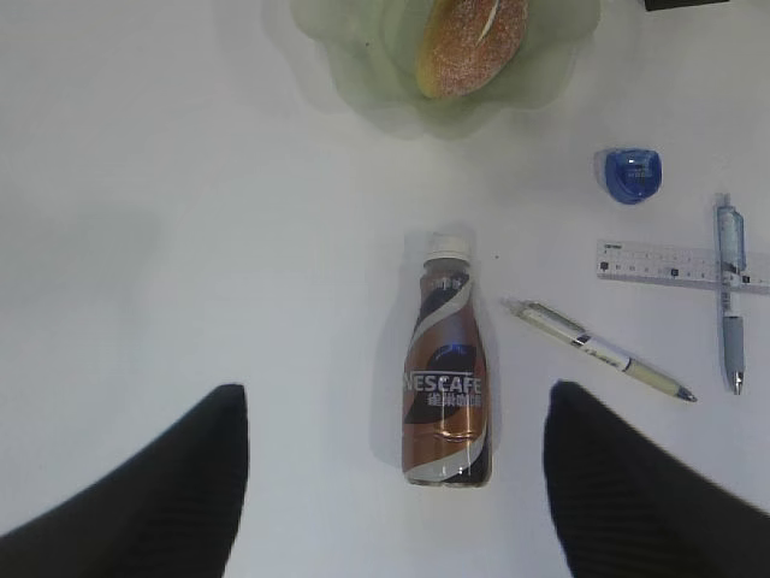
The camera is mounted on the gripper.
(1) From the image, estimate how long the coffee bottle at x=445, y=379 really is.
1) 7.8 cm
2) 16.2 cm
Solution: 2
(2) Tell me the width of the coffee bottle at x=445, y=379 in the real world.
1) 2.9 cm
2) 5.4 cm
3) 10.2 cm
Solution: 2
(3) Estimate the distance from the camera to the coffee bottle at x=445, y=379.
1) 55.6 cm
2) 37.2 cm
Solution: 2
